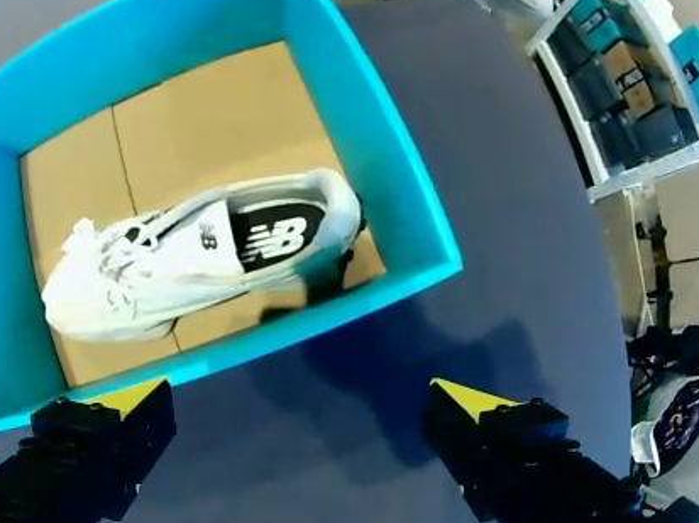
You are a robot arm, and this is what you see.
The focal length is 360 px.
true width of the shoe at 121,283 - 7cm
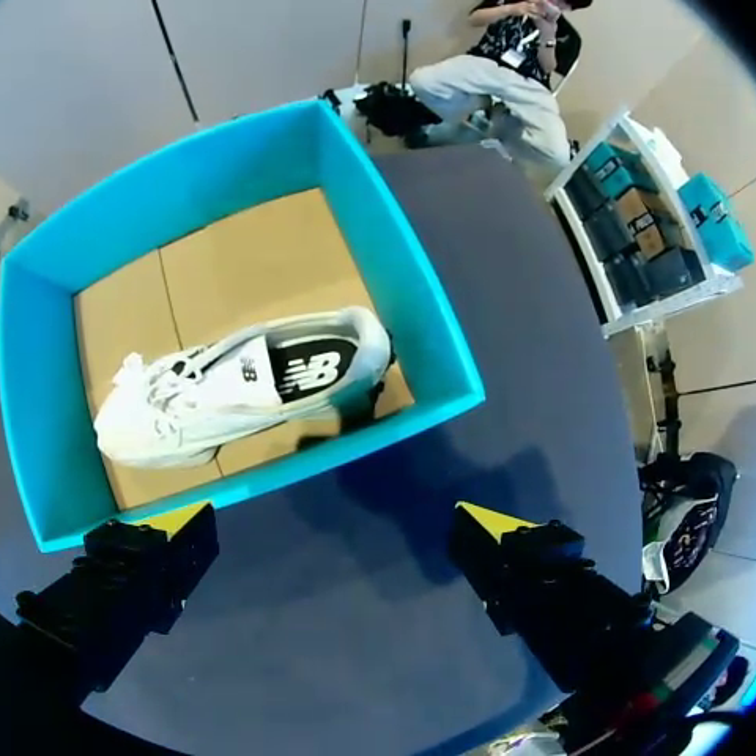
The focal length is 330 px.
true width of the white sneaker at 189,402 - 7cm
